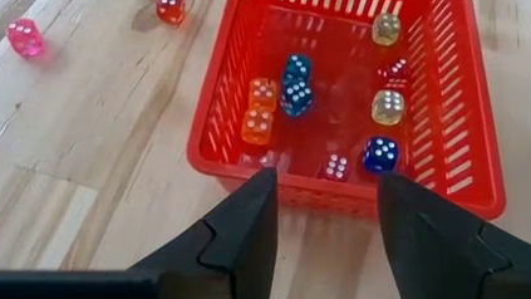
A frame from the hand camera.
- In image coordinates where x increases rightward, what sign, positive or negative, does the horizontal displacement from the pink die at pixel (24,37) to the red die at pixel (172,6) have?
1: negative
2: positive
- 2
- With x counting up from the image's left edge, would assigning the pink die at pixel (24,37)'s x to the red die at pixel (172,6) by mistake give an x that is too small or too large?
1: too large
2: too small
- 2
